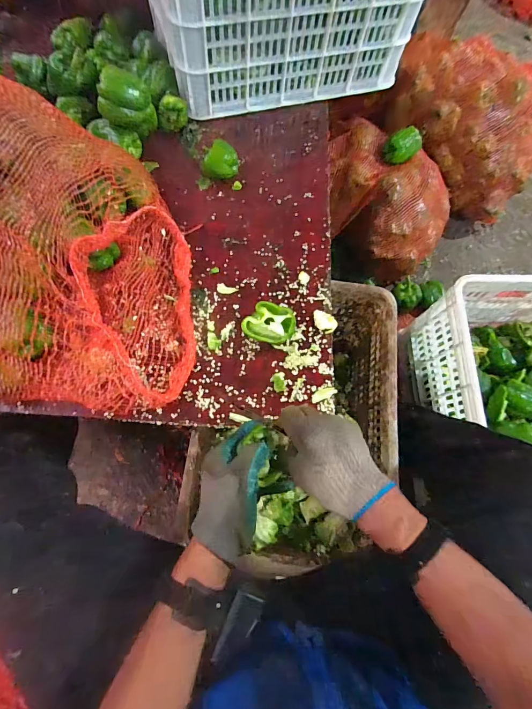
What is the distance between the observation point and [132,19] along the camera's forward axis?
0.79 m

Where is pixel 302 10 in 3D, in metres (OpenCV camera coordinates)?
(0.066, -0.618, 0.635)

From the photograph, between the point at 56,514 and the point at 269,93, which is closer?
the point at 56,514

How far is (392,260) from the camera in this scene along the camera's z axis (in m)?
0.89

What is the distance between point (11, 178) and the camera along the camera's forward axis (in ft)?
1.68

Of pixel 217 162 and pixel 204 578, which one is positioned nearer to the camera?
pixel 204 578

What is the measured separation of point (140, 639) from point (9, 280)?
440 millimetres

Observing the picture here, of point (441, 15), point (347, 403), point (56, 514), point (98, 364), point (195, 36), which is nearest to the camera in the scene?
point (56, 514)

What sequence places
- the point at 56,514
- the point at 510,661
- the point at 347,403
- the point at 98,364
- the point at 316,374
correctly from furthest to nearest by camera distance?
the point at 347,403 → the point at 316,374 → the point at 98,364 → the point at 56,514 → the point at 510,661

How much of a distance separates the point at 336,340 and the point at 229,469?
1.810 ft

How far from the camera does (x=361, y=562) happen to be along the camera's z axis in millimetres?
453

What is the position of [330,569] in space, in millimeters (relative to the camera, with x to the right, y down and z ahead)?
(82, 273, 447)

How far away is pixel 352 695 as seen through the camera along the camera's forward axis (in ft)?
1.04

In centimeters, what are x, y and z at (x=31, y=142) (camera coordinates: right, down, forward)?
(-34.9, -31.5, 52.5)

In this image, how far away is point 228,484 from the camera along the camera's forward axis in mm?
391

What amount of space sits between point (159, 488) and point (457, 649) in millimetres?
643

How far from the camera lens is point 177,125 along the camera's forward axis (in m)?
0.72

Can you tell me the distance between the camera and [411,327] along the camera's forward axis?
0.83 metres

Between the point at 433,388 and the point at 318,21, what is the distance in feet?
2.44

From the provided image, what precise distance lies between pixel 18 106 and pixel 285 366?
0.55 m

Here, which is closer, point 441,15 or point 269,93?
point 269,93

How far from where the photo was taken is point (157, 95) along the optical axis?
27.68 inches

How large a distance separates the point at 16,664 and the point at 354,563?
0.39 meters
